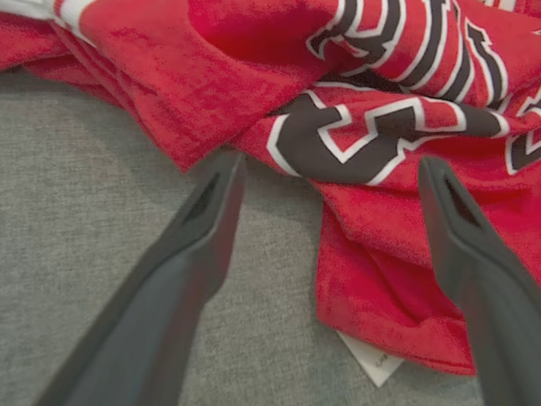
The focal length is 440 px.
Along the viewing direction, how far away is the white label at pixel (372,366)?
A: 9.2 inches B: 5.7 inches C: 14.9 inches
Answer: B
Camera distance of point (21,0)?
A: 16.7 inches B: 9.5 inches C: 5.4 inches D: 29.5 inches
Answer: C
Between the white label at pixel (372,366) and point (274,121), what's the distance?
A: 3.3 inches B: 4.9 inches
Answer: A
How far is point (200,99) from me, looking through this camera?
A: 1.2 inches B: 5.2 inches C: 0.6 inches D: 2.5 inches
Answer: B
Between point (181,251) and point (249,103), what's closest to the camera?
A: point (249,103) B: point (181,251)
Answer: B
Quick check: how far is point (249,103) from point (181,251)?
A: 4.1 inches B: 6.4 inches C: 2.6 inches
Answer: C
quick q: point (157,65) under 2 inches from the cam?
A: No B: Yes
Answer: A
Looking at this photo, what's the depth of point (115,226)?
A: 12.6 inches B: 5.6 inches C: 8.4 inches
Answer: B
